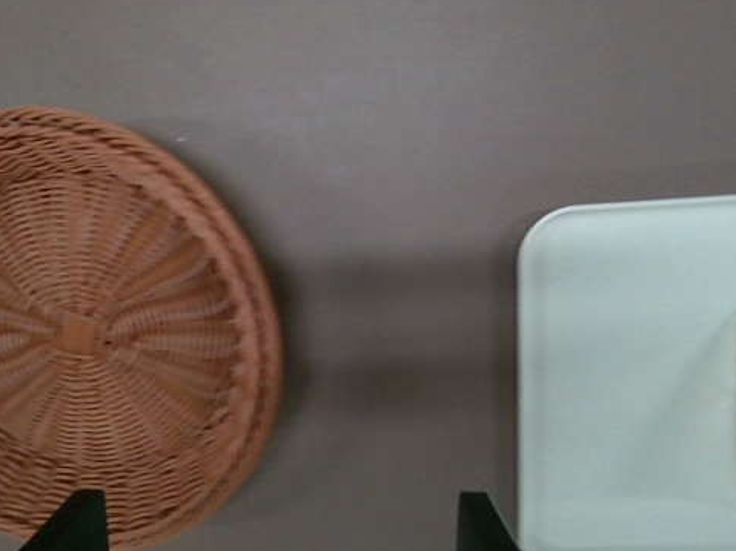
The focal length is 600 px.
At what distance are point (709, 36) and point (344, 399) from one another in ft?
1.040

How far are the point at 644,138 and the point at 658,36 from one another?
59 mm

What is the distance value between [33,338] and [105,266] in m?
0.080

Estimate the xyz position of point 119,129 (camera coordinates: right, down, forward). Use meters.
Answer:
(-0.141, -0.082, 0.333)

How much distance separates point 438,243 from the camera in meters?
0.395

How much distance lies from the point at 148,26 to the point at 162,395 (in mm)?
244

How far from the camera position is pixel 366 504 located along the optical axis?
431mm

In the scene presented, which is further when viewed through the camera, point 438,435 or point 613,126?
point 438,435

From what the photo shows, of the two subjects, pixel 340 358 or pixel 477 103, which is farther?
pixel 340 358

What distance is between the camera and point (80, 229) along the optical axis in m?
0.390

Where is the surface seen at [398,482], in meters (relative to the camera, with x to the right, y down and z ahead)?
(0.022, 0.151, 0.427)

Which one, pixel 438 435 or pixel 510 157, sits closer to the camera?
pixel 510 157

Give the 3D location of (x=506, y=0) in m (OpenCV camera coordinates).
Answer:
(0.082, -0.163, 0.369)

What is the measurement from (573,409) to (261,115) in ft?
0.936

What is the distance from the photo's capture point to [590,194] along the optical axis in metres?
0.386

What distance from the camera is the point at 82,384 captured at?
408mm

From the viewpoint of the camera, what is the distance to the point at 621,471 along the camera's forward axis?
416 millimetres

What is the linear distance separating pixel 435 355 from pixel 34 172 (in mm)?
292

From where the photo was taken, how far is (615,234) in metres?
0.388

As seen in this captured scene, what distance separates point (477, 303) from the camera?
401mm

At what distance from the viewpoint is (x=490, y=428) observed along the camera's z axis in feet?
1.366
